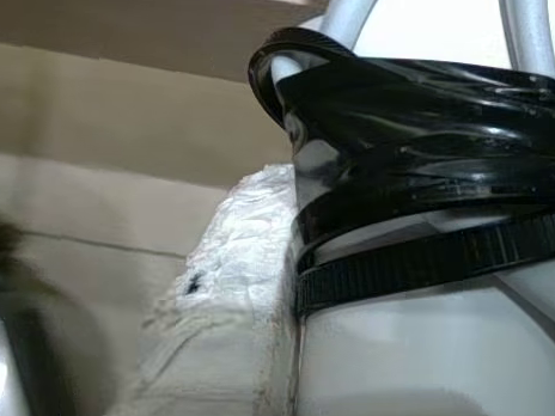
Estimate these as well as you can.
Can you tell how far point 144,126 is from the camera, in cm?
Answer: 78.0 centimeters.
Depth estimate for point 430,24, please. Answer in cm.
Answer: 12.4 centimeters.
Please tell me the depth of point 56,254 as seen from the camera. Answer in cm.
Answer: 78.6 centimeters.
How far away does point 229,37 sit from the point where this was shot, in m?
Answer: 0.390 meters.
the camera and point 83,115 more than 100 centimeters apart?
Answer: No.
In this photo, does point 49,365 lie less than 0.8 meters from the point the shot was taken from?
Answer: Yes.
